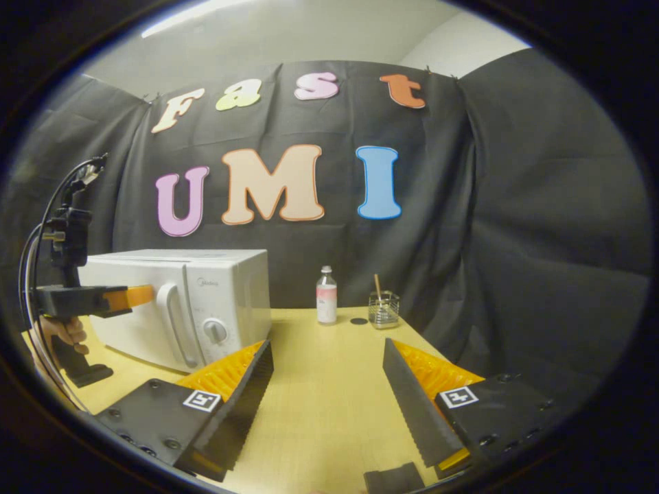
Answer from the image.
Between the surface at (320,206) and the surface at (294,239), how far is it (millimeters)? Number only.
152
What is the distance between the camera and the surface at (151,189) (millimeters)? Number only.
699
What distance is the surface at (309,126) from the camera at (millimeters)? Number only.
715
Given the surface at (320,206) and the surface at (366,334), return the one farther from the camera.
surface at (320,206)
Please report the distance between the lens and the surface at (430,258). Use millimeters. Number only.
779
